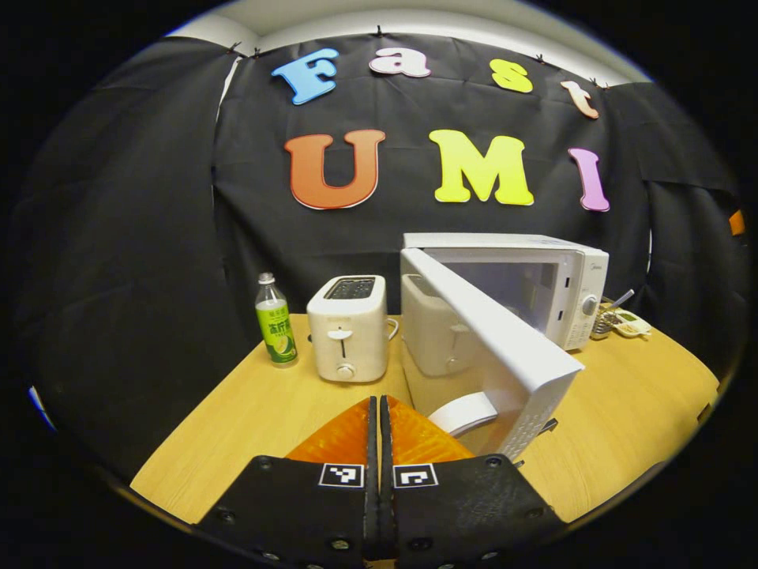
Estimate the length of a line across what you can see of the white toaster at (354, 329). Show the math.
Actual size ≈ 11.7 cm
Edge pixels: (310, 331), (386, 328)
Size in pixels = √((386 - 310)² + (331 - 328)²) = 76 px
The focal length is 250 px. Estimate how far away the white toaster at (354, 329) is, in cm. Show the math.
Depth = focal length × actual size / size in pixels = 250 × 11.7 / 76 = 38.5 cm
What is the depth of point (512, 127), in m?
0.619
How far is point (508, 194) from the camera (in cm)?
68.7
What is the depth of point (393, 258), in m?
0.724
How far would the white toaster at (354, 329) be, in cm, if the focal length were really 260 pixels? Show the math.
Depth = focal length × actual size / size in pixels = 260 × 11.7 / 76 = 40.0 cm
